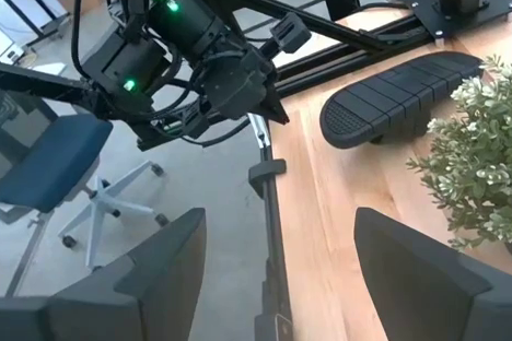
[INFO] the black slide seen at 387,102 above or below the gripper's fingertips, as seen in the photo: above
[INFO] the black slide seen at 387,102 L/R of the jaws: right
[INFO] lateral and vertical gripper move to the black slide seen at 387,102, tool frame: right 163 millimeters; down 35 millimeters
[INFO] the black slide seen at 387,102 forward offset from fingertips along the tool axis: 352 millimeters
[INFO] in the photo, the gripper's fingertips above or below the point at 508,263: above
